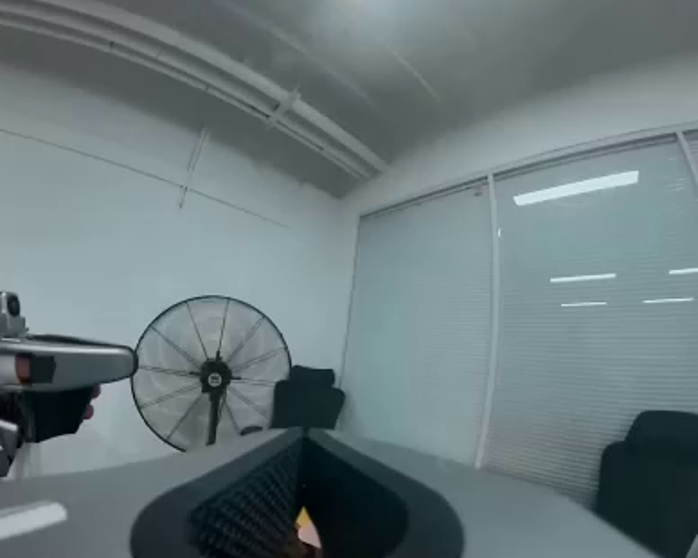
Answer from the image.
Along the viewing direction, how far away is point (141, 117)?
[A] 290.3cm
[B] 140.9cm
[B]
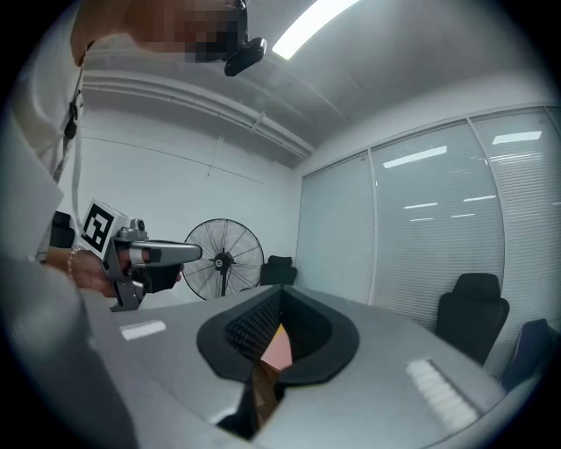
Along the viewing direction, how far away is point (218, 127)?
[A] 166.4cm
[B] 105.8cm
[A]
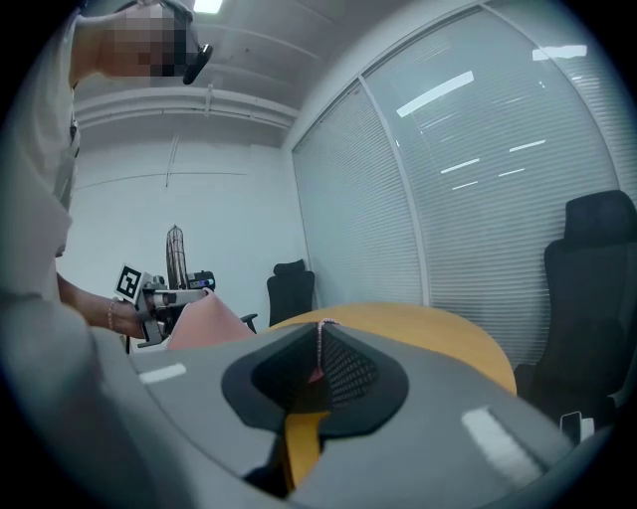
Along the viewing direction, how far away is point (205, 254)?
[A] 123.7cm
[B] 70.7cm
[A]
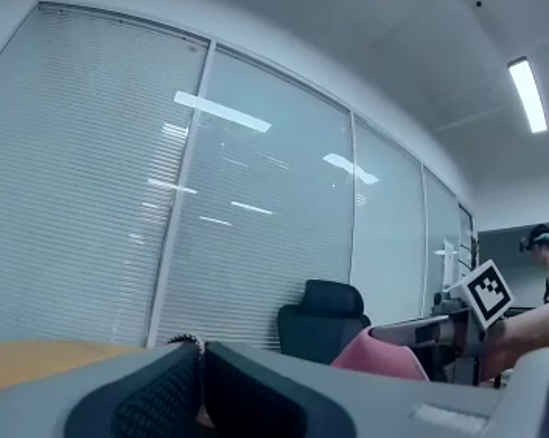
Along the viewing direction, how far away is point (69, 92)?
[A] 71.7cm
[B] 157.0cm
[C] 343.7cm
[A]
